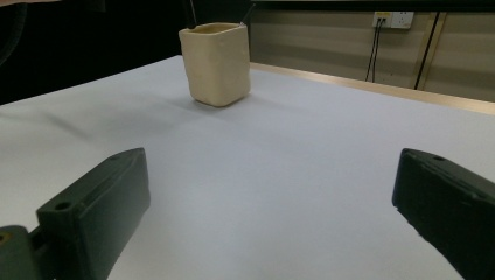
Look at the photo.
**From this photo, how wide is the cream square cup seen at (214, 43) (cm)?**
9.7

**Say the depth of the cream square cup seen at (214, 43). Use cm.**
33.3

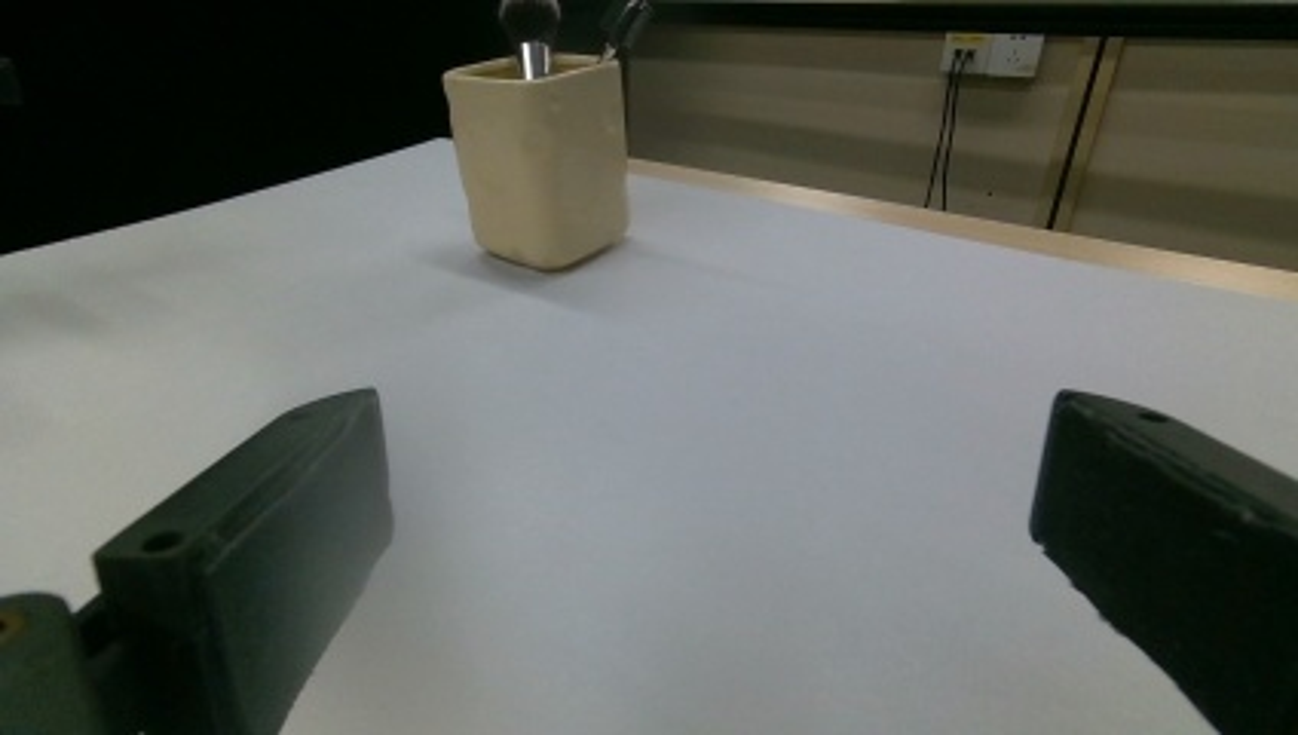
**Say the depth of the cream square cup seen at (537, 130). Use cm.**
34.7

